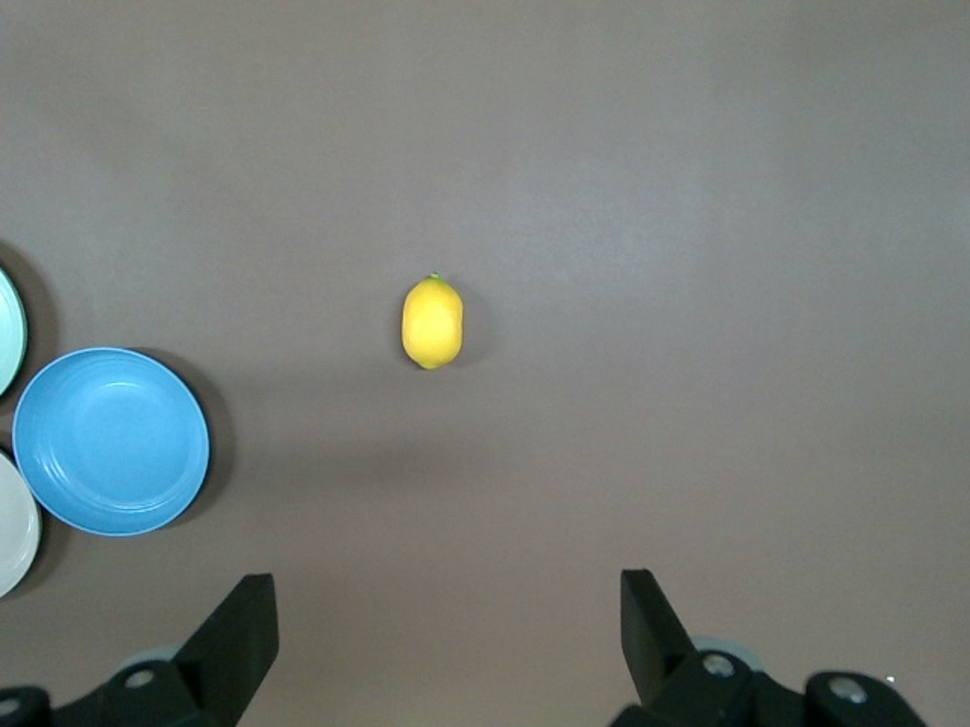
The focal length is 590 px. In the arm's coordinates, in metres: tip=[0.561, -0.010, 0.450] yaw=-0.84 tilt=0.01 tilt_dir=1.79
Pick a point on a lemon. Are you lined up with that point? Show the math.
Lemon: pixel (432, 303)
Spot straight below the gripper: (479, 375)
Offset right in the image ~ -0.042 m
Offset up in the image ~ 0.076 m
Image right, in the arm's axes = (cos(yaw), sin(yaw)) = (cos(-0.84), sin(-0.84)) = (0.667, -0.745)
Image up, in the arm's axes = (-sin(yaw), cos(yaw)) = (0.745, 0.667)
Move = offset right * image right + offset up * image up = -0.042 * (0.667, -0.745) + 0.076 * (0.745, 0.667) = (0.029, 0.082) m
Goal = tip + move = (0.561, -0.010) + (0.029, 0.082) = (0.590, 0.072) m
Length of the move = sqrt(0.029**2 + 0.082**2) = 0.087 m
Lined up (within 0.02 m)? 0.087 >= 0.02, so no
